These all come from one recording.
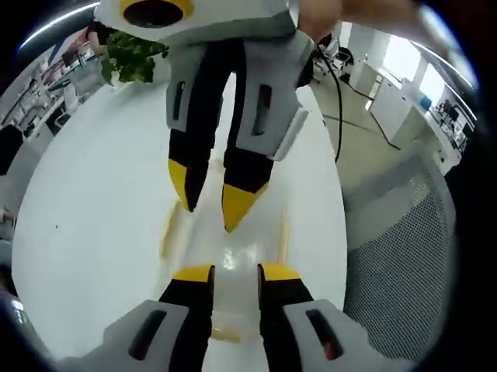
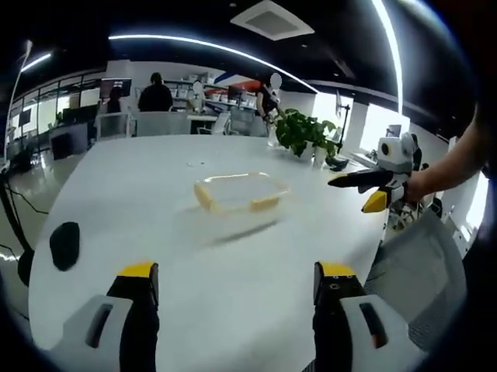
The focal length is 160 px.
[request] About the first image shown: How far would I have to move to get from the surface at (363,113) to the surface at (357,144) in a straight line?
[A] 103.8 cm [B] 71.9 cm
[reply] A
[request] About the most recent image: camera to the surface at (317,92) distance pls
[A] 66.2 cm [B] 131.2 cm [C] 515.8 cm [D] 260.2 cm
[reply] C
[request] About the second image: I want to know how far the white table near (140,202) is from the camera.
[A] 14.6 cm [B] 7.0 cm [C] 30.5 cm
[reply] C
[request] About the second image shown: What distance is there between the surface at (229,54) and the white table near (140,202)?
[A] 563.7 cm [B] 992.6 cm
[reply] A
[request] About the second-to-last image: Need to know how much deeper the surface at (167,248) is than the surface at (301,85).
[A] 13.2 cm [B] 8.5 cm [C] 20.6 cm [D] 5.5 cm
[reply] A
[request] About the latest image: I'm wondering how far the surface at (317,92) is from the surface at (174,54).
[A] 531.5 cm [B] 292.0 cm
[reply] A
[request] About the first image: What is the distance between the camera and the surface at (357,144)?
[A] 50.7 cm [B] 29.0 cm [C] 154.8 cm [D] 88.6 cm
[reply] C
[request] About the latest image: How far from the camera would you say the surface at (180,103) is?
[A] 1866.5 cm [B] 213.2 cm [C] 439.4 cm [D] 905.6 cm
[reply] C
